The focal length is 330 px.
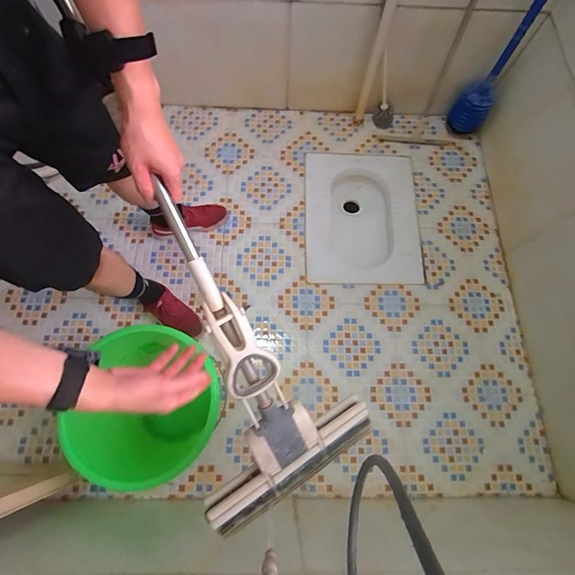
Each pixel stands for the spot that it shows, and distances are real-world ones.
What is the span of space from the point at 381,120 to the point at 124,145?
120.7 centimetres

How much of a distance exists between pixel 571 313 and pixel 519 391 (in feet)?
0.934

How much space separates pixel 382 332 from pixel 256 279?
0.462 m

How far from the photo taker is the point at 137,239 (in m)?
1.169

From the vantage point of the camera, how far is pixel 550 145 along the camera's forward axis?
1.036 m

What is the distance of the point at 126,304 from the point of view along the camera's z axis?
1088 millimetres

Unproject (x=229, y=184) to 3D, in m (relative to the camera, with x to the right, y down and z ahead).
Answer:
(-0.223, -0.391, 1.249)

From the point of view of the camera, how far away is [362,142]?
1331 millimetres

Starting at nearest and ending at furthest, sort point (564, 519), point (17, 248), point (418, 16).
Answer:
point (17, 248)
point (564, 519)
point (418, 16)

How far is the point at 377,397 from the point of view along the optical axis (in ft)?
3.409

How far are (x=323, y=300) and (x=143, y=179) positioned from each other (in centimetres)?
79.1

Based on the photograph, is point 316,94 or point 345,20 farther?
point 316,94

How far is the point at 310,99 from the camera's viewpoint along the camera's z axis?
4.276ft

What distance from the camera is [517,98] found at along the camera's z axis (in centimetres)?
115.9

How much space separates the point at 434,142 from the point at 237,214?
33.18 inches

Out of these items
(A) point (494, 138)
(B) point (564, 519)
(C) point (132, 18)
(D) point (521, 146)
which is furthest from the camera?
(A) point (494, 138)

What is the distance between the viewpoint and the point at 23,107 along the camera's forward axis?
0.422 m

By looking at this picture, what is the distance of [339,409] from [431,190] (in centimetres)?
98.4

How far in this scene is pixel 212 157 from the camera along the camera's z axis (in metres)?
1.269

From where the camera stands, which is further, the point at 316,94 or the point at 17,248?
the point at 316,94

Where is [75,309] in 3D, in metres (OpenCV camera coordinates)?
(-0.693, 0.073, 1.070)

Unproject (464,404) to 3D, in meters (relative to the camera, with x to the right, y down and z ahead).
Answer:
(0.559, 0.370, 1.036)
